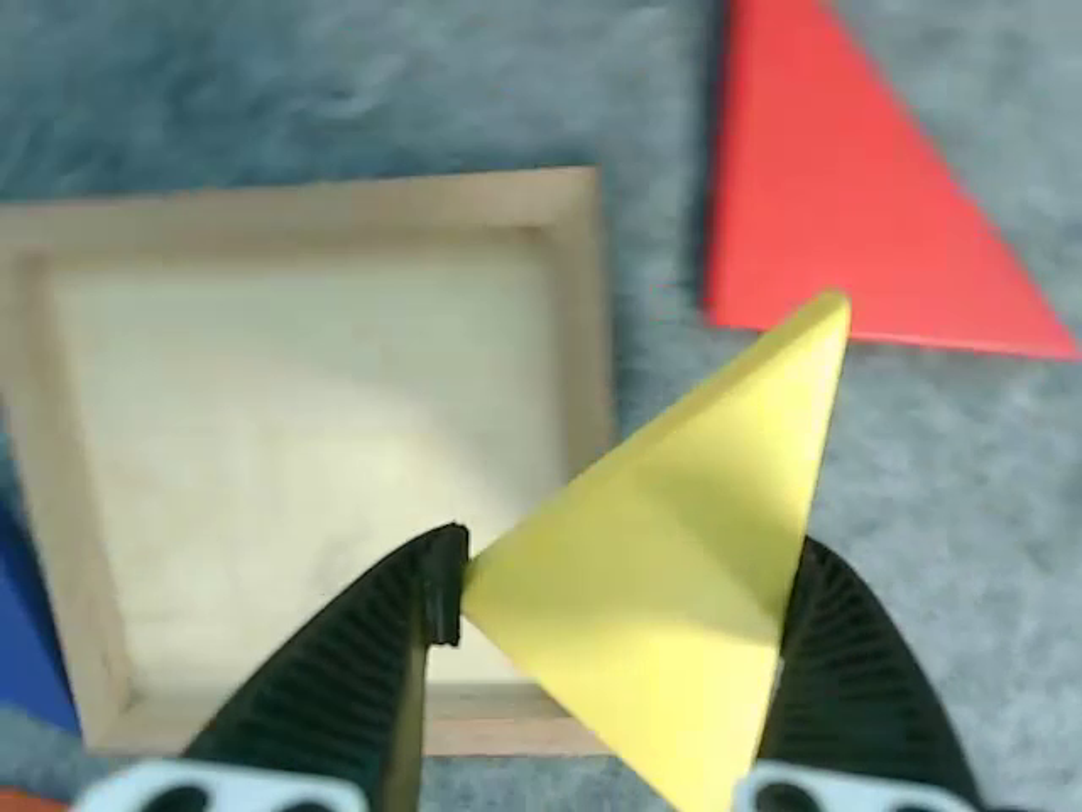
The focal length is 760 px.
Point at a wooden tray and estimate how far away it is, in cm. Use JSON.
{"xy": [264, 384], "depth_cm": 15.6}
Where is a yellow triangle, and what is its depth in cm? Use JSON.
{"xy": [636, 596], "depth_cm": 10.8}
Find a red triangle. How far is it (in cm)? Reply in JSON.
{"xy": [839, 195], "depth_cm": 13.8}
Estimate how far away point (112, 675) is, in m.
0.171
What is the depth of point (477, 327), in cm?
15.0
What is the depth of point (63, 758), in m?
0.185
